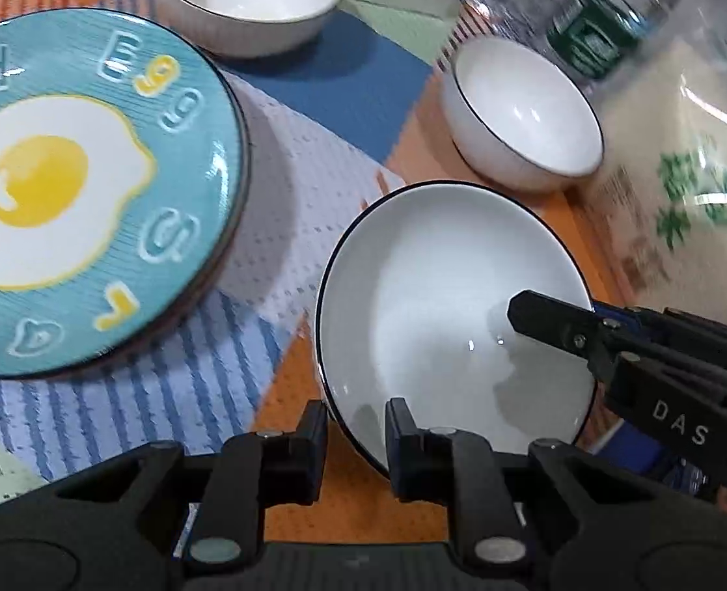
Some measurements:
Ranking the point at column 161, row 98 and the teal fried-egg plate at column 41, row 187 by distance from the camera, which comes out farther? -> The point at column 161, row 98
Distance of the point at column 599, row 517 from the lens? -> 6.4 cm
Would you say the point at column 306, row 383 lies more than 50 cm from where the camera is? -> Nope
